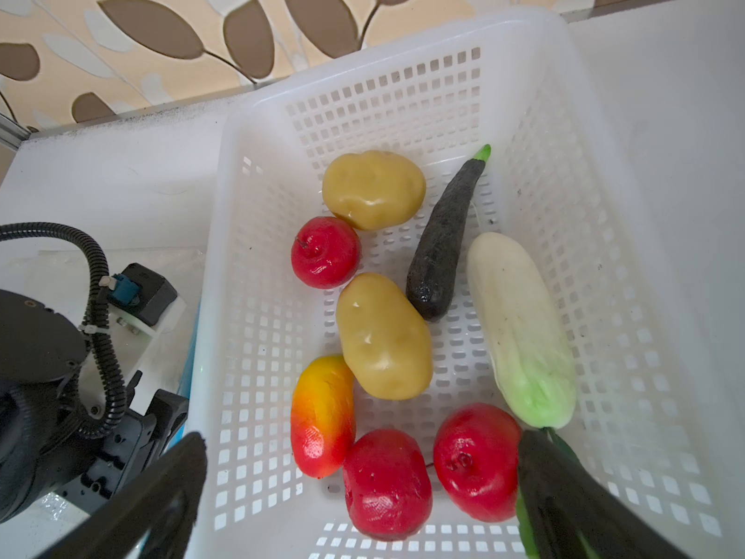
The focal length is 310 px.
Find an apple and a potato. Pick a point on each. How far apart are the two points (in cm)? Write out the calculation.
Apple: pixel (325, 255), depth ≈ 25.7 cm
Potato: pixel (374, 183), depth ≈ 26.7 cm
Gap across the image ≈ 7.1 cm
Depth gap = 26.7 - 25.7 = 1.0 cm
Distance = √(gap across the image² + depth gap²) = √(7.1² + 1.0²) = 7.2 cm
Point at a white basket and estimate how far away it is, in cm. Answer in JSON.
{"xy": [477, 82], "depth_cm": 25.4}
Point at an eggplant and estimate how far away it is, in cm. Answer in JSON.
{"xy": [430, 272], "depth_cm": 24.3}
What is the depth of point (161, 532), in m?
0.08
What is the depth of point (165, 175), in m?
0.43
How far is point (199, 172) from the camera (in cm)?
41.5
